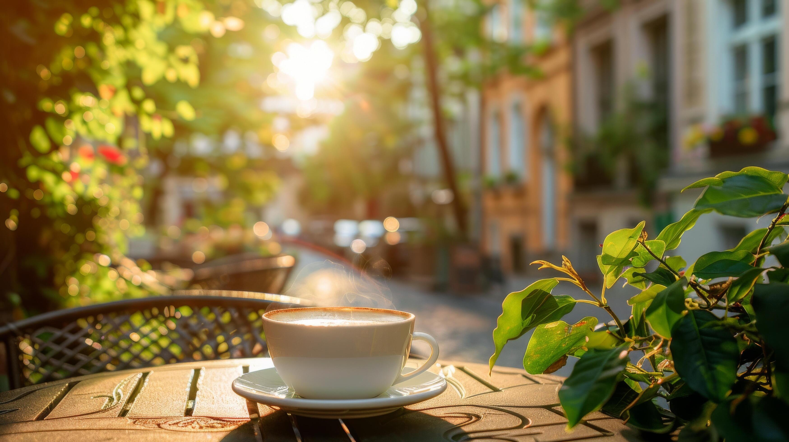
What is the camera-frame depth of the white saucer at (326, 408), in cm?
110.5
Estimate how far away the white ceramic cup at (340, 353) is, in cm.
112.7
